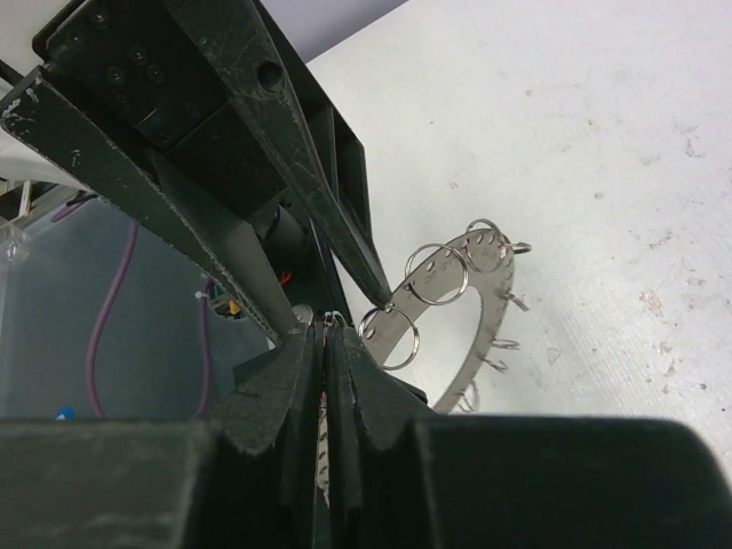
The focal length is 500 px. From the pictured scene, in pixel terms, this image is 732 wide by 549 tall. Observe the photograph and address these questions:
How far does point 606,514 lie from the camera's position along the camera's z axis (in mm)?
31

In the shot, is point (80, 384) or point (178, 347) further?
point (80, 384)

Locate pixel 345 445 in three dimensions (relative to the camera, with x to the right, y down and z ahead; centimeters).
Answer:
(-0.3, 2.9, 8.3)

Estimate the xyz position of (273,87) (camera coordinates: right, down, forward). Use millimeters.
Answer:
(-28, -57, 150)

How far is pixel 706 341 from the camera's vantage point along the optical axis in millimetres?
359

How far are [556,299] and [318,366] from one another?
32.8cm

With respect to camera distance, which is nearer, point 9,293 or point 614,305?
point 614,305

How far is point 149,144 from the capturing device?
166 mm

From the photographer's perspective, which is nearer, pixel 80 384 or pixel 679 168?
pixel 679 168

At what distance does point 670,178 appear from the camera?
0.414 meters

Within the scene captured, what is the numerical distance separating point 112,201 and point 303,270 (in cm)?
35.0

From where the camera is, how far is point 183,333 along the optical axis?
0.543 m

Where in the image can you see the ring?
(485, 329)

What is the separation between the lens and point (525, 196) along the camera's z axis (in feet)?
1.495

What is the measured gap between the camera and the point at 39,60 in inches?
5.70

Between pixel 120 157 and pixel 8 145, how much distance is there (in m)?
0.331

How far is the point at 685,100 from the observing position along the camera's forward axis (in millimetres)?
435

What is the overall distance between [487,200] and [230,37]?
0.360 m
